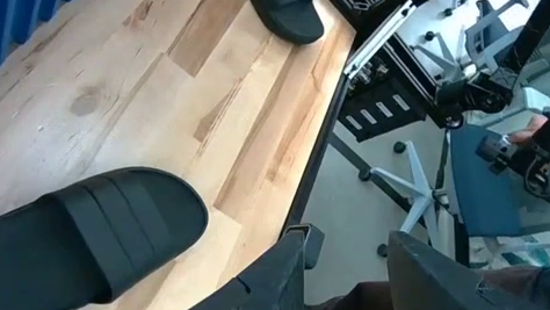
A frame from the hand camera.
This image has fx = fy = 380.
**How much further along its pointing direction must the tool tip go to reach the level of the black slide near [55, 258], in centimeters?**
14.4 cm.

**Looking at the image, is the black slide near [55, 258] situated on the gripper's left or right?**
Left.

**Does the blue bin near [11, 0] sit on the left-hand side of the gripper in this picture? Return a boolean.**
True

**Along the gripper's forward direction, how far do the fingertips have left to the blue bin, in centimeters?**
14.8 cm.

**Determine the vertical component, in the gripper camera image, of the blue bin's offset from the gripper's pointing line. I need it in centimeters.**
Up 8.3 cm.

